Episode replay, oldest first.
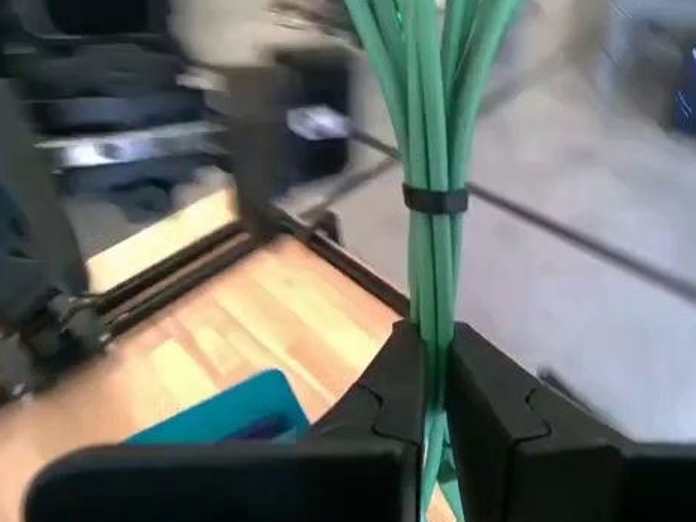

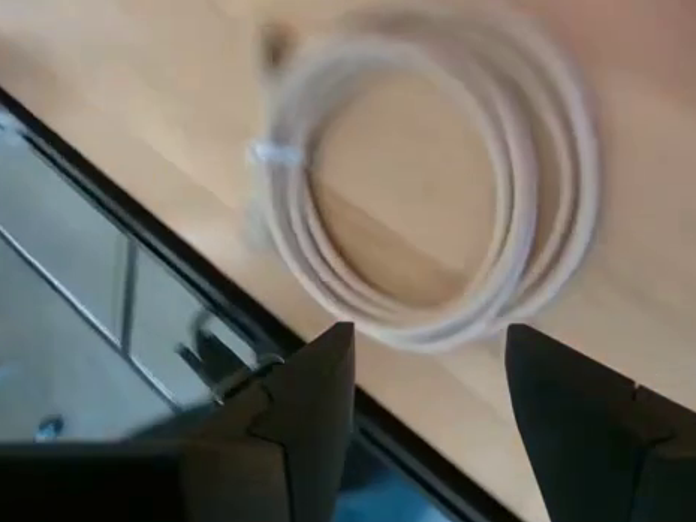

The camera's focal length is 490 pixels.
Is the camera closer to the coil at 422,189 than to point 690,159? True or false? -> false
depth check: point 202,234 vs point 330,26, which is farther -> point 202,234
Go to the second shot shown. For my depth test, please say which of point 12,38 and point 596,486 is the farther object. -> point 12,38
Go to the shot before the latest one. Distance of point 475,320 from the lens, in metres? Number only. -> 1.71
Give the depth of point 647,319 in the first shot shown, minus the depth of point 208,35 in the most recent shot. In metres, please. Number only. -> 1.36
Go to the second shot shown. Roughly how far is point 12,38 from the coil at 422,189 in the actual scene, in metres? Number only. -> 0.36
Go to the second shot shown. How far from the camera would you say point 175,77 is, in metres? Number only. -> 0.28
